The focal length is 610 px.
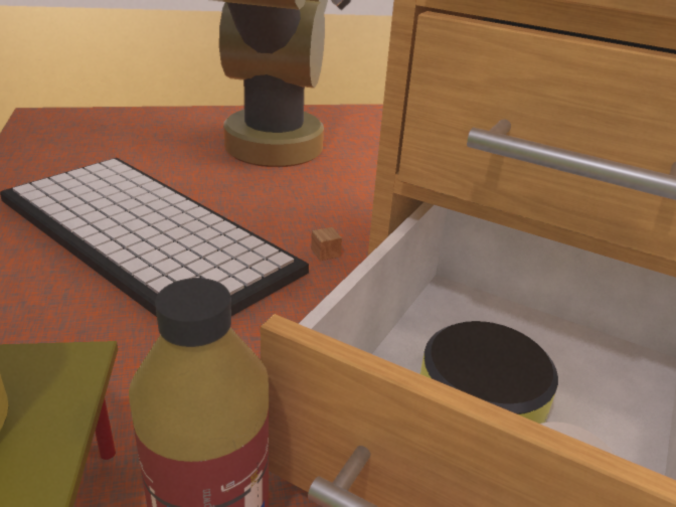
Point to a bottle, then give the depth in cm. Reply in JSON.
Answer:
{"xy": [200, 405], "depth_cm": 25.1}

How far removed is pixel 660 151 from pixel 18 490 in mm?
341

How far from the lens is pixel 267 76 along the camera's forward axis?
2.295 ft

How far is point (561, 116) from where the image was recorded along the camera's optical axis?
33.1 centimetres

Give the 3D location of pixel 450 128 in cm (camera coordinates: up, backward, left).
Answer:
(7.5, -36.7, -6.8)

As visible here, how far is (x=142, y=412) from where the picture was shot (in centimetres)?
25.7

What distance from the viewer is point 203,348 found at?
25.1cm

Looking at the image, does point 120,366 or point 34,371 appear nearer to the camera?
point 34,371

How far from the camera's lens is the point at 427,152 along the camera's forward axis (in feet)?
1.252

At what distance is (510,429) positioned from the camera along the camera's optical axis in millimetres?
248

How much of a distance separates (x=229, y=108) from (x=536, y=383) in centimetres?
66.7

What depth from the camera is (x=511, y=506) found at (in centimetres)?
26.5

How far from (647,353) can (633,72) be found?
0.239 metres

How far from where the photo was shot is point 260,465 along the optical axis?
28.8cm

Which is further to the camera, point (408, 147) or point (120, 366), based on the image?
point (120, 366)

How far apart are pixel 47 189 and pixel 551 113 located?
19.52 inches

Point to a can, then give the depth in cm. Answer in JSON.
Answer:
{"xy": [493, 366], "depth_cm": 38.0}

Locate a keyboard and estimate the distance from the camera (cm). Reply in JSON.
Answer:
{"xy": [151, 234], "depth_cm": 55.6}

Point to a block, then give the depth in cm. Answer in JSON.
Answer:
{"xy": [326, 243], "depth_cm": 55.9}

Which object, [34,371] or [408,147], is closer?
[34,371]

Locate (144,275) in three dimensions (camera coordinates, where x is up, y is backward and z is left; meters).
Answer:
(-0.018, -0.502, 0.158)
